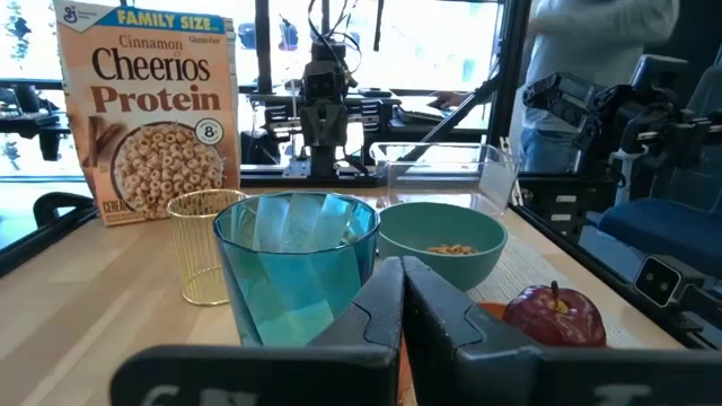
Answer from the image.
Q: Compared with point x=581, y=196, is point x=72, y=195 farther from the camera?
A: no
Q: How far is point x=360, y=320 from me, looking through this camera?
A: roughly 2.6 in
Q: Estimate how far from the lens point x=443, y=311 is.
A: roughly 2.8 in
Q: Could you figure out which of point x=2, y=255 and point x=447, y=306 is farther away?
A: point x=2, y=255
Q: Point x=326, y=142 is less than 10 in from camera, true?
A: no
Q: Could you work out the distance between point x=72, y=195 and point x=581, y=196?
A: roughly 39.7 in
